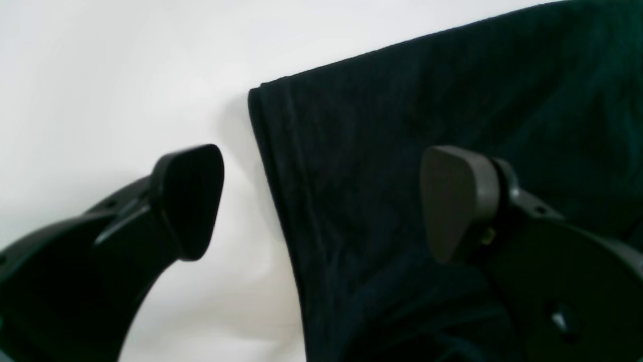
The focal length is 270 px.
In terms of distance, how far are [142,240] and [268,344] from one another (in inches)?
6.43

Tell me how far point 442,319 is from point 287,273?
10.7cm

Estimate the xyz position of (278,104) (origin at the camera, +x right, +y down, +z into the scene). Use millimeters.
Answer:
(-31, -50, 171)

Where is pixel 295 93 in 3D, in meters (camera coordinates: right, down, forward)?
(-0.020, -0.056, 0.170)

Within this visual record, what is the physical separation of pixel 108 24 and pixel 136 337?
8.95 inches

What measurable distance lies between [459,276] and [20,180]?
327 mm

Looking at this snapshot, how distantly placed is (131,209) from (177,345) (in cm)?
19.1

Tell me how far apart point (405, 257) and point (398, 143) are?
0.07 metres

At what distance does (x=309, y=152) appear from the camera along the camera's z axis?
17.4 cm

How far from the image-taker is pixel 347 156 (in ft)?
0.57

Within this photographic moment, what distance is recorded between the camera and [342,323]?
18.2cm

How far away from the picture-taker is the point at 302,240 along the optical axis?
0.589 feet

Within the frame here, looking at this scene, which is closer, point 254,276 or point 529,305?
point 529,305

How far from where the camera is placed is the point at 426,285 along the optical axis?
17.7 centimetres

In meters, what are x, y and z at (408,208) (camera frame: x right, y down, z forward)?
(0.051, 0.015, 0.172)

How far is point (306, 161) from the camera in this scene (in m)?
0.17

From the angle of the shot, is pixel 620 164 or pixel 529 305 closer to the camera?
pixel 529 305

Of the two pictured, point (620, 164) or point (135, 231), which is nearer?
point (135, 231)

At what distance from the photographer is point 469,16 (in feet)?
0.52

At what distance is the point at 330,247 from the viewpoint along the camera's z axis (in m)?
0.18

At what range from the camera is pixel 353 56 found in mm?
165
